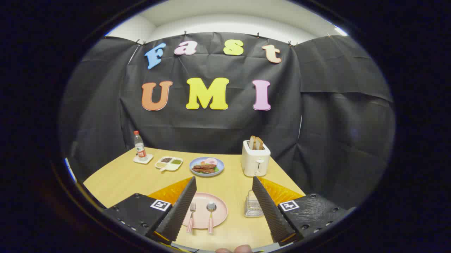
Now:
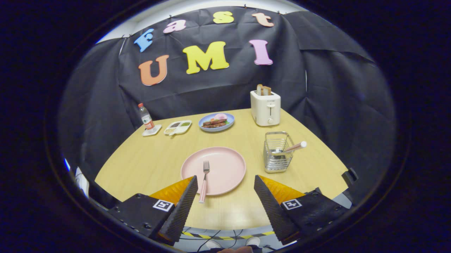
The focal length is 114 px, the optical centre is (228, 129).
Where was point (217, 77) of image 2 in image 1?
[214, 117]
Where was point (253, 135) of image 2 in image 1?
[239, 184]
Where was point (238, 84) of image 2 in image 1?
[233, 128]
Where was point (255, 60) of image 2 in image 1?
[254, 104]
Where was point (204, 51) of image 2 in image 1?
[207, 87]
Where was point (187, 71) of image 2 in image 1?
[187, 106]
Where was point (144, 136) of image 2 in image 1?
[135, 162]
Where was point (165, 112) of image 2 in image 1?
[158, 142]
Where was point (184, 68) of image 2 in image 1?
[184, 101]
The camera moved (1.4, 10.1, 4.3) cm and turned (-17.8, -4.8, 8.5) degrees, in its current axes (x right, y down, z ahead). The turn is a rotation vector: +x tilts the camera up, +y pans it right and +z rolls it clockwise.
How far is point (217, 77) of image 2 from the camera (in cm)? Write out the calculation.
Match in image 1: (214, 117)
Lens distortion: too large to triangulate
Estimated depth ≈ 78.8 cm
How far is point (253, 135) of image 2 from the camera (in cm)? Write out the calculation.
Match in image 1: (239, 184)
Lens distortion: too large to triangulate
Estimated depth ≈ 50.3 cm
